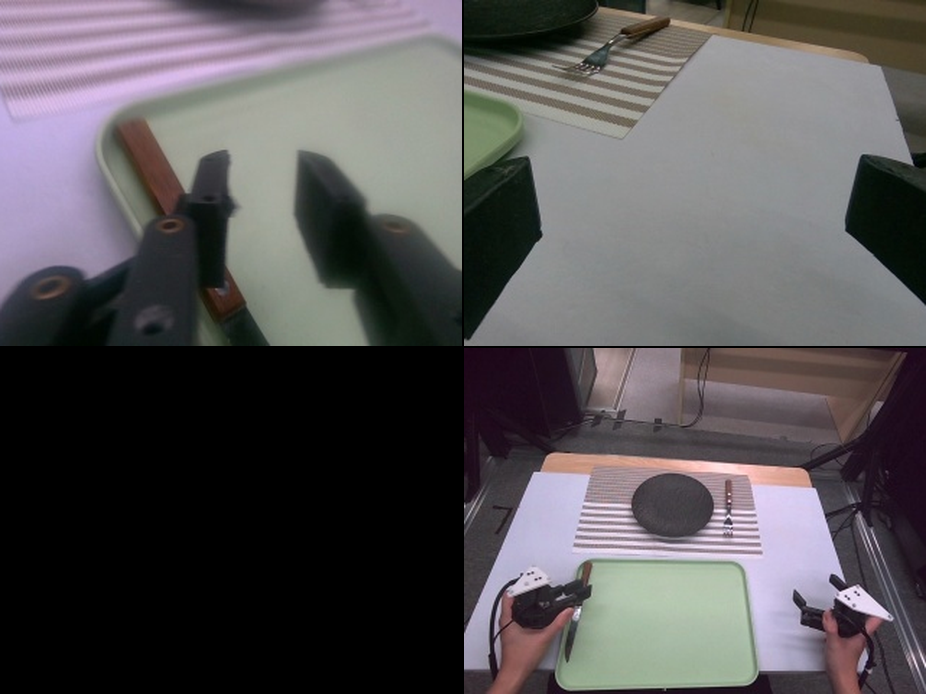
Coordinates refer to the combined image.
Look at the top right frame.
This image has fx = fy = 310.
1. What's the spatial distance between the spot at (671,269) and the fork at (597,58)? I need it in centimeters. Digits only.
23.0
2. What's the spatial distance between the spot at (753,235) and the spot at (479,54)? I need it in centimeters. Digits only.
31.1
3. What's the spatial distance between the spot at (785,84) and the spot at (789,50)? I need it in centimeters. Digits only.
9.3
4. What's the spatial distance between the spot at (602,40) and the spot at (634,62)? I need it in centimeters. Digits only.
6.8
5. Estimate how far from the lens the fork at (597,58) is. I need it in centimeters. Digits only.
29.4
